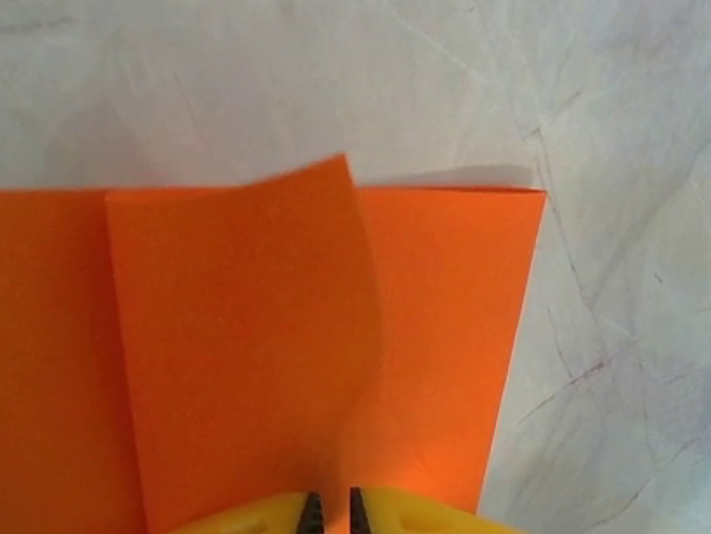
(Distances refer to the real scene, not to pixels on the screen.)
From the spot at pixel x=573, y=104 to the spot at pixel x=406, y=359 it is 4.8 centimetres.
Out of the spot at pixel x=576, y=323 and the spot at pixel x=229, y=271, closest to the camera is the spot at pixel x=229, y=271.
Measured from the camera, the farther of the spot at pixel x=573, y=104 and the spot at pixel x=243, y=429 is the spot at pixel x=573, y=104.
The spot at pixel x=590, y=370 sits 13.6 centimetres from the camera.
